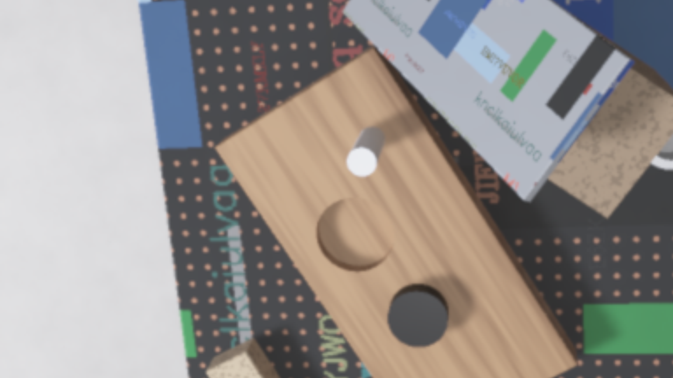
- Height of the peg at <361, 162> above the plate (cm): 3.8 centimetres
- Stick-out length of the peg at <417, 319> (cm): 1.0 centimetres
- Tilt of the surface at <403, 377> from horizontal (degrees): 0°
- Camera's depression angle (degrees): 70°
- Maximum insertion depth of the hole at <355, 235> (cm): 0.8 centimetres
